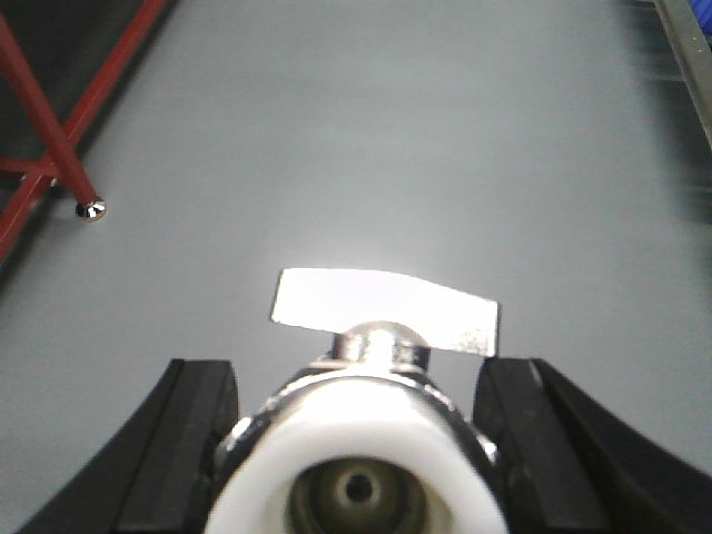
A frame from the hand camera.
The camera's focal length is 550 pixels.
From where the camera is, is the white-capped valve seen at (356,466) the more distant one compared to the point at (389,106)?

No.

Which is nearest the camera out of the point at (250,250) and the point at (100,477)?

The point at (100,477).

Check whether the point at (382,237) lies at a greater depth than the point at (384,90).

No.

